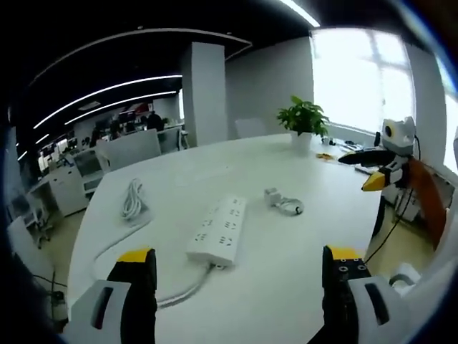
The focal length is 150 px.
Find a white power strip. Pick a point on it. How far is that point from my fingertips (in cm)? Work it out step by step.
Where the fingertips would meet: at (232, 237), depth ≈ 12.4 cm
White power strip: at (220, 231), depth ≈ 29.0 cm
Forward = object depth - fingertip depth = 29.0 - 12.4 = 16.6 cm
Right of the fingertips ≈ -2.6 cm
Down from the fingertips ≈ 5.5 cm
Distance = √(forward² + right² + down²) = √(16.6² + (-2.6)² + 5.5²) = 17.7 cm
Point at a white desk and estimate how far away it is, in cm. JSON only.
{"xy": [286, 280], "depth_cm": 20.4}
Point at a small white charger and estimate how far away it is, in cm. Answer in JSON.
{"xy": [272, 196], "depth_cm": 39.8}
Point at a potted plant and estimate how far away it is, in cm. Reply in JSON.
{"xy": [303, 120], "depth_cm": 80.4}
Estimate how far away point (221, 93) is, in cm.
249.0
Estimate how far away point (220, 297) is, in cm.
18.6
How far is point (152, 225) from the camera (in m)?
0.346
